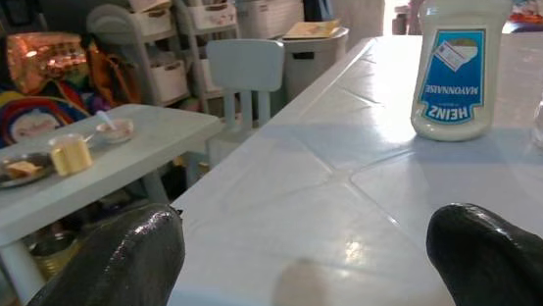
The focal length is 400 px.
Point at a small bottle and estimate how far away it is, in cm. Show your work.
Location: (464, 14)
Endpoints: (421, 50), (497, 56)
Apparent span = √((497 − 421)² + (56 − 50)²) = 76 px
Physical span ≈ 5.1 cm
Depth = focal length × physical span / apparent span = 400 × 5.1 / 76 = 26.8 cm
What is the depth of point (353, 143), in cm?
32.4
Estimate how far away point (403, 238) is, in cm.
21.1
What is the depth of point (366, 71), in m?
0.54
